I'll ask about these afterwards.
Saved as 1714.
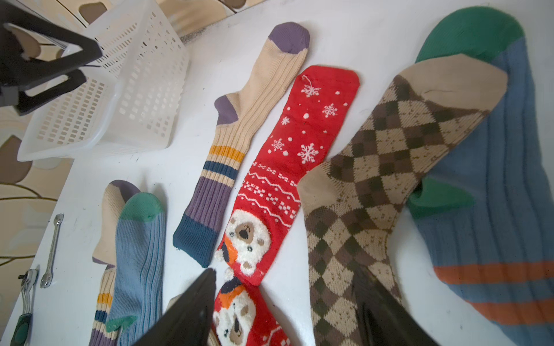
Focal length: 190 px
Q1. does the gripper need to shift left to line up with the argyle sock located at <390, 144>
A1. no

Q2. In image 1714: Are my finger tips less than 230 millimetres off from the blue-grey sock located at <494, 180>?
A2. yes

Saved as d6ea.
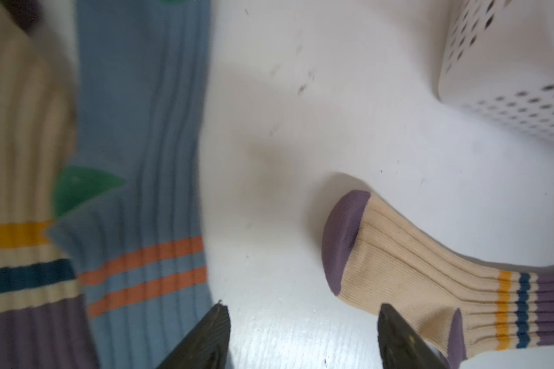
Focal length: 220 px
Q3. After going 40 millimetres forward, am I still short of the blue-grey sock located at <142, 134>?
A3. yes

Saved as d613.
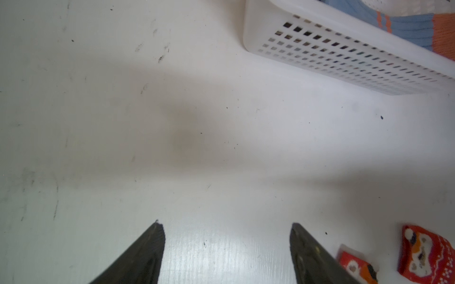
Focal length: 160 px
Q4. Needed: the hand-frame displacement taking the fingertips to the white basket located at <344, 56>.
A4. right by 124 millimetres / up by 87 millimetres / forward by 124 millimetres

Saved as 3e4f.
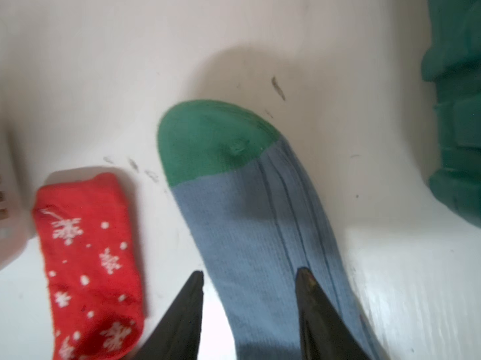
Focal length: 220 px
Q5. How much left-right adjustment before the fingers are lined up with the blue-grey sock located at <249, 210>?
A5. right by 3 millimetres

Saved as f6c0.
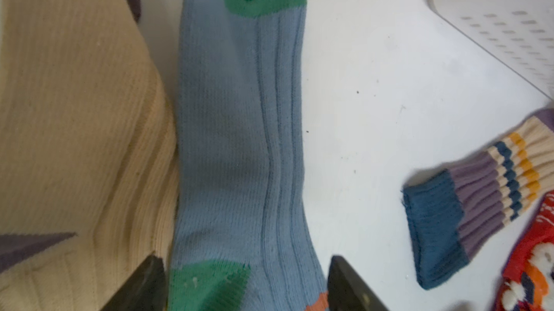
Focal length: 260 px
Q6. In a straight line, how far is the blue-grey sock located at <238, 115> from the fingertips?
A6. approximately 69 millimetres

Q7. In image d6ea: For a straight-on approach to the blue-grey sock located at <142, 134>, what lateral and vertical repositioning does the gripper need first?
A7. left by 104 millimetres / up by 56 millimetres

